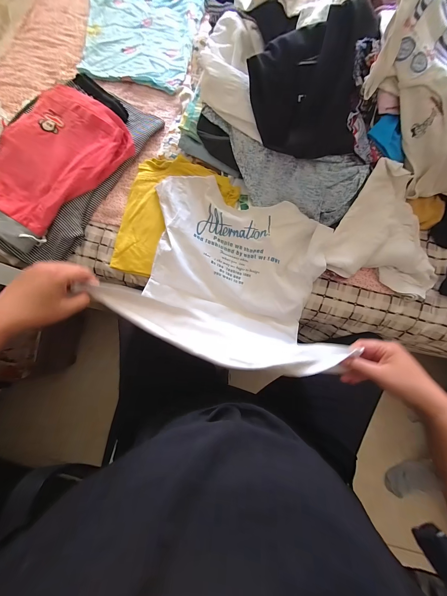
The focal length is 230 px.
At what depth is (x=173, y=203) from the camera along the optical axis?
0.54 m

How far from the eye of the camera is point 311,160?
0.49 m

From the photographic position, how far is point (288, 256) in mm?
538

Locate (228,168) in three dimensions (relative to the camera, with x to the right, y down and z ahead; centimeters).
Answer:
(1.2, -30.8, 55.6)

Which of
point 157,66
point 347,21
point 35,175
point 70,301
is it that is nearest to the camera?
point 70,301

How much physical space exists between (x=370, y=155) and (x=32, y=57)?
0.94 meters

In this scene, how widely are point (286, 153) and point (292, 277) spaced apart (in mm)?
257

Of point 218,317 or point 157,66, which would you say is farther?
point 157,66

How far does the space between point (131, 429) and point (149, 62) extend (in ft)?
3.12

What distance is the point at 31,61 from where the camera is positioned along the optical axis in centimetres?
65.3

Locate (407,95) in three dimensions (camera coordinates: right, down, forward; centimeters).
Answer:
(32.2, -35.4, 41.0)

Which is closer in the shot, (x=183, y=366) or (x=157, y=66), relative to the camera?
(x=183, y=366)

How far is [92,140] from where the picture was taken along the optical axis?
1.826ft

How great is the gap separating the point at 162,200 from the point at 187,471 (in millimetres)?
524

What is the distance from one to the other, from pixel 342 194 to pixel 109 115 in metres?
0.57

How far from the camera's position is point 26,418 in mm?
906

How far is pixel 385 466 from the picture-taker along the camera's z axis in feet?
3.28

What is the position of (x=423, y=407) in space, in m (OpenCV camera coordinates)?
(0.248, 0.135, 0.289)

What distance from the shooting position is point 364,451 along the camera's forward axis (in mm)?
1056

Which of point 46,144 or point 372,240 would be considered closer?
point 372,240

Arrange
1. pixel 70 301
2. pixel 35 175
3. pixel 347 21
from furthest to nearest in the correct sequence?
pixel 35 175, pixel 347 21, pixel 70 301

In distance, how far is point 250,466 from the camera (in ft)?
0.72

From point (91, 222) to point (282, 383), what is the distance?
0.61m
